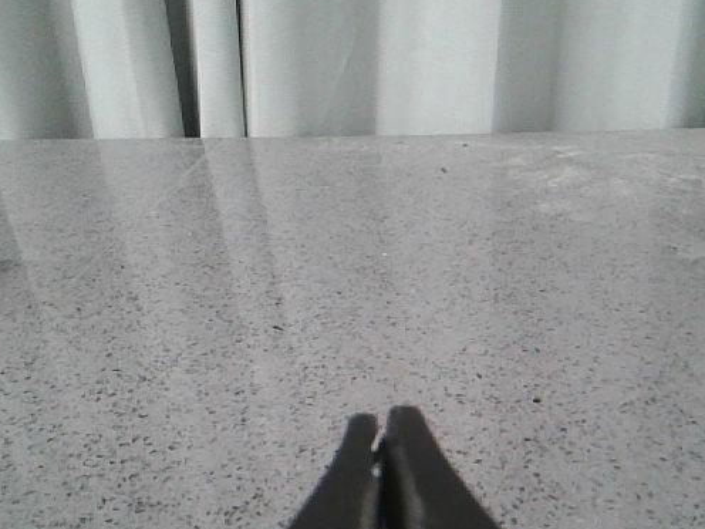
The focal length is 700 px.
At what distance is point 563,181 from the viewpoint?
50.9 centimetres

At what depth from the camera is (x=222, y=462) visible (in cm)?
24.7

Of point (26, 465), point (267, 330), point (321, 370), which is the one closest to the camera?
point (26, 465)

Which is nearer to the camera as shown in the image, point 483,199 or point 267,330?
point 267,330

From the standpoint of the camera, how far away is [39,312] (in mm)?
359

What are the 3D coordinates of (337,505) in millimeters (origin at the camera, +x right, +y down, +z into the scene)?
(-2, 29, 83)

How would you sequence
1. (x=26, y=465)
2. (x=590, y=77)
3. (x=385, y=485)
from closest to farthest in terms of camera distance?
1. (x=385, y=485)
2. (x=26, y=465)
3. (x=590, y=77)

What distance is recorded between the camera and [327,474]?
0.300 feet

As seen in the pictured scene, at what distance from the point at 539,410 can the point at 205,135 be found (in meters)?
0.49

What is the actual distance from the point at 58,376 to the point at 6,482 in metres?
0.07

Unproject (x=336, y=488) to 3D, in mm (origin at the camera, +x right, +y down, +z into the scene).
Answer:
(-2, 28, 87)

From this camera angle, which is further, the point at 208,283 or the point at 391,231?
the point at 391,231

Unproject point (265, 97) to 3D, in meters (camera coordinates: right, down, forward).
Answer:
(-0.080, -0.153, 0.648)

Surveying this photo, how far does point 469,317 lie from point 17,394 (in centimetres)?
19.7

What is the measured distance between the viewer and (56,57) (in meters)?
0.69

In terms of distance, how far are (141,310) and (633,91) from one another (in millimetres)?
489

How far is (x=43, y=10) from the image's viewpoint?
0.67 meters

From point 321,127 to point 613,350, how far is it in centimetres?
43.0

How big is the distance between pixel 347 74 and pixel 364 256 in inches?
11.72

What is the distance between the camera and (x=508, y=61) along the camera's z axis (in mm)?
625

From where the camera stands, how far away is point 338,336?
0.32m

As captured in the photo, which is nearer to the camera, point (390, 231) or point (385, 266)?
point (385, 266)

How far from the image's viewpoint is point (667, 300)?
33.7cm
